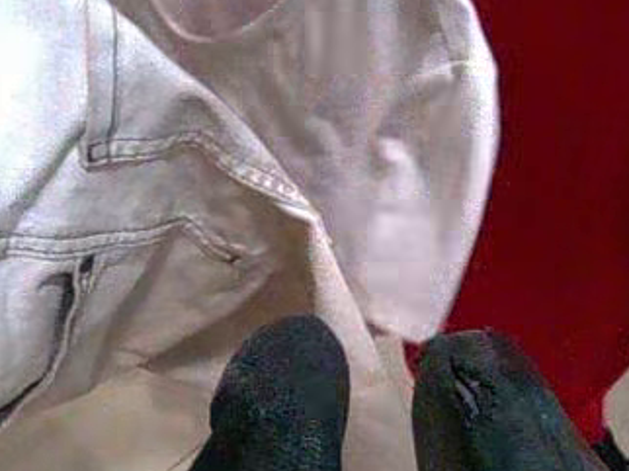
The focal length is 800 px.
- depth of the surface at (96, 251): 331 mm.
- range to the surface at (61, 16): 289 mm.
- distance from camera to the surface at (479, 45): 342 mm.
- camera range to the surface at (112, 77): 294 mm.
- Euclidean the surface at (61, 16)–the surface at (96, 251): 94 mm.
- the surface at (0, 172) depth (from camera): 291 mm.
